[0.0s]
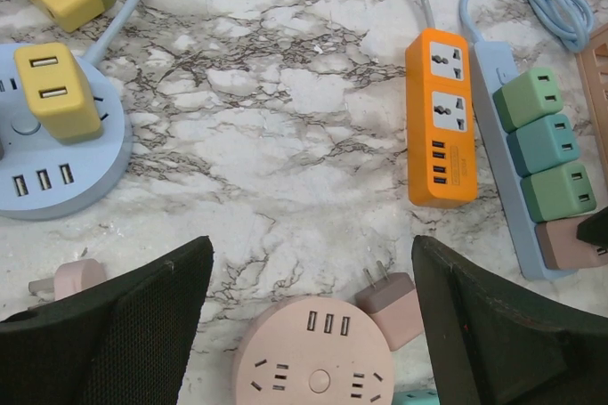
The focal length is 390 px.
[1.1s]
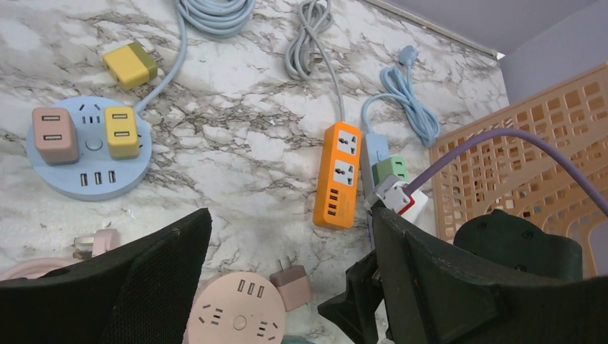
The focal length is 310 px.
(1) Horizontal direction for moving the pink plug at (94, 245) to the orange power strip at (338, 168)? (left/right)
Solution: right
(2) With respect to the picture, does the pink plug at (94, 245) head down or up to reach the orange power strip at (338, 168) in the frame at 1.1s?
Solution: up
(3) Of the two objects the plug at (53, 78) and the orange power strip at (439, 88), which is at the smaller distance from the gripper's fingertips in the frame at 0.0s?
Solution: plug
